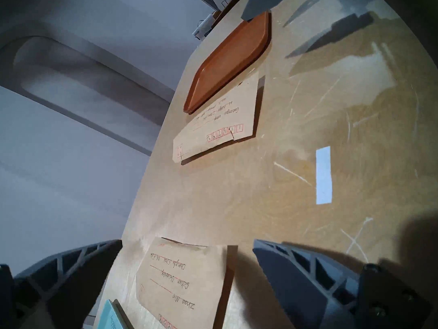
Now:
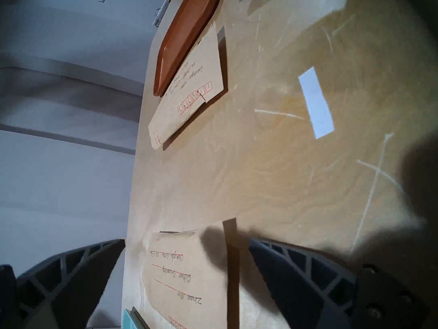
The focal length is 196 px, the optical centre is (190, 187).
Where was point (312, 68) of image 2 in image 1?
[329, 147]
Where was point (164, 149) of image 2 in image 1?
[182, 164]
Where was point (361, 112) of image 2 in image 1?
[354, 196]
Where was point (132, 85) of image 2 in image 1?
[160, 88]
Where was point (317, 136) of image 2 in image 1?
[317, 202]
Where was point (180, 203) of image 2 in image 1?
[188, 218]
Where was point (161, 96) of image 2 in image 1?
[190, 114]
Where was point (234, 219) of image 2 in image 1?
[236, 246]
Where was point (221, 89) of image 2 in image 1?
[250, 134]
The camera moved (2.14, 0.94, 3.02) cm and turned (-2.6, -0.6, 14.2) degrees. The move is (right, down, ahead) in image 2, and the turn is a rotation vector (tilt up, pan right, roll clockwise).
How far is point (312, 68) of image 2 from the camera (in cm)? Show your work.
Same point in image 1: (329, 147)
Lens distortion: too large to triangulate
Depth ≈ 10.2 cm
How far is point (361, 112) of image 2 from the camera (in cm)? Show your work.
Same point in image 1: (354, 196)
Lens distortion: too large to triangulate
Depth ≈ 7.6 cm
